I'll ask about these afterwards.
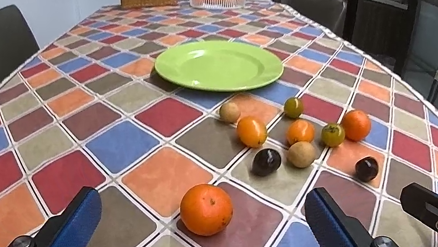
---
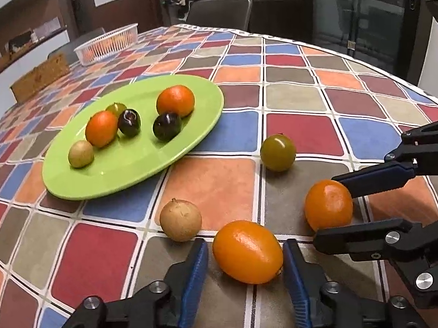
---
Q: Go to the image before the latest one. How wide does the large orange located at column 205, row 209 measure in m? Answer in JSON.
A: {"estimate_m": 0.040}
